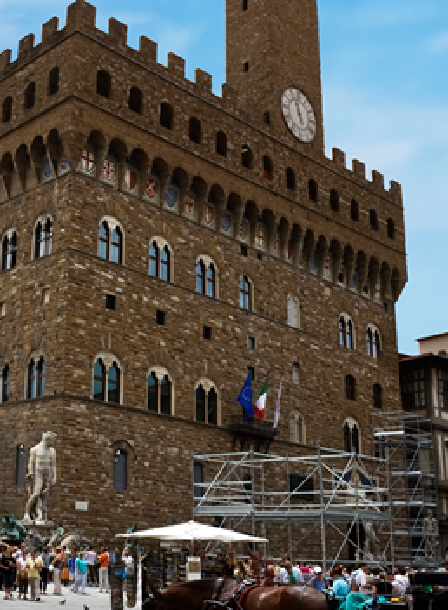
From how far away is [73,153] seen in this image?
1112 inches

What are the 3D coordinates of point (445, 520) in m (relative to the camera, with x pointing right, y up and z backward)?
(10.31, -10.00, -42.49)

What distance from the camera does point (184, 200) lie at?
32286mm

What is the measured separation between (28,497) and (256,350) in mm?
11026

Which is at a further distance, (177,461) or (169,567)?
(177,461)

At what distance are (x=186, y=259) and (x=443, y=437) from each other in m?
18.7

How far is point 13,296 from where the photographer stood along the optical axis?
29.5m

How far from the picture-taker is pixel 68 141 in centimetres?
2822

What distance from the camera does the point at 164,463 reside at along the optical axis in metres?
29.2

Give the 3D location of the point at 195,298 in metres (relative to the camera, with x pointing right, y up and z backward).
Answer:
(-1.00, 0.25, -31.81)

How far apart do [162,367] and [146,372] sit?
0.80 meters

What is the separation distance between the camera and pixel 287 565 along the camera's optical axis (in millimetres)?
22548

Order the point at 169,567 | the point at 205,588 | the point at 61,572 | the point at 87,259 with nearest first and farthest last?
the point at 205,588 < the point at 169,567 < the point at 61,572 < the point at 87,259

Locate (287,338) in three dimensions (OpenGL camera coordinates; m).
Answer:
(2.48, -1.28, -35.46)

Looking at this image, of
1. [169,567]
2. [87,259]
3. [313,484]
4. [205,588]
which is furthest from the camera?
[313,484]

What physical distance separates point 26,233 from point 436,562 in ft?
59.5

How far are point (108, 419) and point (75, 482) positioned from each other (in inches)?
89.4

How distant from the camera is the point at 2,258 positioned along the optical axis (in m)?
30.6

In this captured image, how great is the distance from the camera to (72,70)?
28.6 meters

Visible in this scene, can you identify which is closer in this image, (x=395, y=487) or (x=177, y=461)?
(x=177, y=461)

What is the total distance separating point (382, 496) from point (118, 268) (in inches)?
658

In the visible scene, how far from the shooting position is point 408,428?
141 feet

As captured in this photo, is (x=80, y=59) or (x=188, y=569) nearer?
(x=188, y=569)
